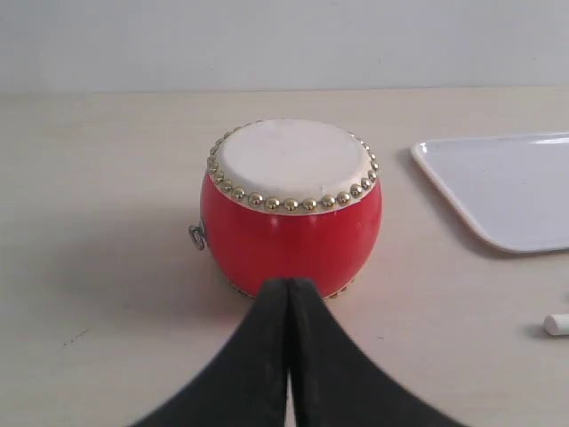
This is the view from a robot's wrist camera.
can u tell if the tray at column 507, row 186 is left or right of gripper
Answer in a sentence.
The lateral correction needed for the tray at column 507, row 186 is to the right.
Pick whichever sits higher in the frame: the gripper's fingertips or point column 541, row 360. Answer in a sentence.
In the frame, the gripper's fingertips appear higher than point column 541, row 360.
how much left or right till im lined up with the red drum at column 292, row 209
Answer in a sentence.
The lateral move that lines the hand up with the red drum at column 292, row 209 is 5 millimetres right.
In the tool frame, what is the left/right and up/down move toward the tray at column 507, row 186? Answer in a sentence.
Aligning the claw with the tray at column 507, row 186 in the gripper's frame takes 236 millimetres right and 85 millimetres down.
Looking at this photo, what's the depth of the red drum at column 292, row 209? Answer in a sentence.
The red drum at column 292, row 209 is at a depth of 271 millimetres.
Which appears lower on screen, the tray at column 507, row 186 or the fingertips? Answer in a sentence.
The fingertips are lower in the photo.
